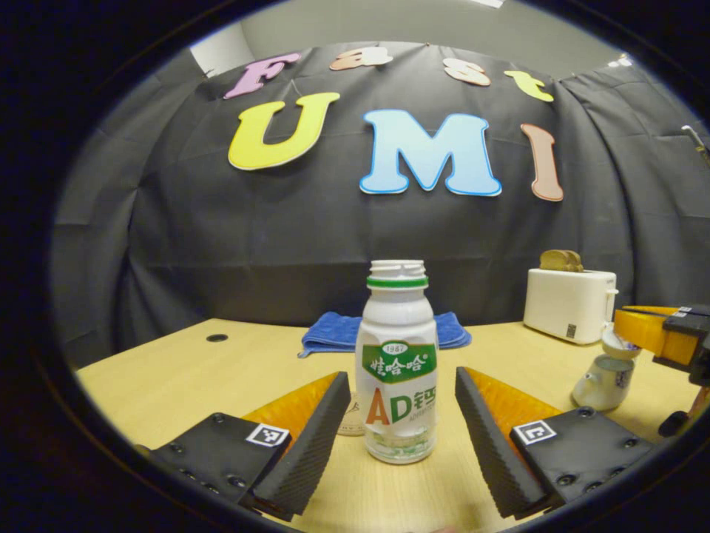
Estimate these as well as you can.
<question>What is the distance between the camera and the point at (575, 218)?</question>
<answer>536 mm</answer>
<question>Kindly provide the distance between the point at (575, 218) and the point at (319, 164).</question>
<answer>870 mm</answer>
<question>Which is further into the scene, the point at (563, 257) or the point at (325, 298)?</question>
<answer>the point at (325, 298)</answer>
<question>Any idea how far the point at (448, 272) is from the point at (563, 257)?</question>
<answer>302 mm</answer>
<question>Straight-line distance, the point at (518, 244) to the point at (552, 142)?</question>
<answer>530 mm</answer>
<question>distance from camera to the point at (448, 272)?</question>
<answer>581 mm</answer>
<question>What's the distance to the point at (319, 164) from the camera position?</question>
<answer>597 mm</answer>
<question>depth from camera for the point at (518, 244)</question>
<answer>551 mm</answer>
